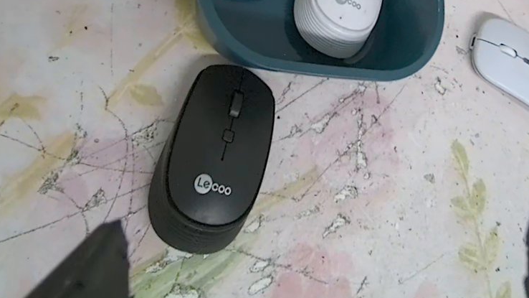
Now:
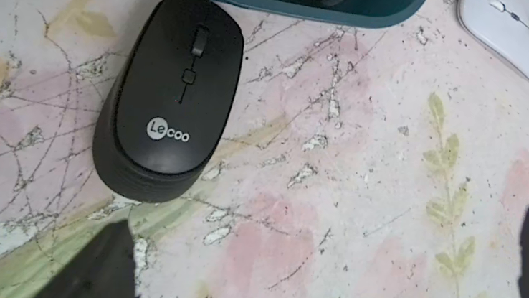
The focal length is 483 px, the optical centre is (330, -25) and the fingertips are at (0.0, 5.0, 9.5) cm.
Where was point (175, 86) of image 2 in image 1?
[217, 145]
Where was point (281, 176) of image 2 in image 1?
[316, 226]
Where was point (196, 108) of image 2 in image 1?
[235, 163]
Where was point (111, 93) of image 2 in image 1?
[162, 155]
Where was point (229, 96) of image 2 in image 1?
[265, 152]
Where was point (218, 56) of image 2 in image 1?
[253, 115]
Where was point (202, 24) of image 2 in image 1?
[237, 88]
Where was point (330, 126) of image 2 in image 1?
[358, 176]
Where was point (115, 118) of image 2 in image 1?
[167, 177]
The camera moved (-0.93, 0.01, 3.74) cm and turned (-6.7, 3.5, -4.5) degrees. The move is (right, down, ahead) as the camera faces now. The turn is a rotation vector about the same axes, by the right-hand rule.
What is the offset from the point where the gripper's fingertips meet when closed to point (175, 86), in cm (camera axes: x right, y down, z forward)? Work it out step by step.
In image 1: (217, 145)
Lens distortion: small, but non-square pixels can throw off triangulation
Estimated depth: about 23.8 cm
Right of the camera: about -7.6 cm
Down from the camera: about 5.1 cm
From the fingertips = (right, down, depth) - fingertips = (-7.6, 5.1, 23.8) - (0.0, 5.0, 9.5) = (-7.6, 0.1, 14.3) cm
Between the fingers? no
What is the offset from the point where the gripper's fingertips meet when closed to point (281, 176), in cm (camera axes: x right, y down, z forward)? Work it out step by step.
In image 1: (316, 226)
Lens distortion: small, but non-square pixels can throw off triangulation
Estimated depth: about 28.8 cm
Right of the camera: about -2.9 cm
Down from the camera: about 11.2 cm
From the fingertips = (right, down, depth) - fingertips = (-2.9, 11.2, 28.8) - (0.0, 5.0, 9.5) = (-2.9, 6.2, 19.3) cm
Between the fingers? no
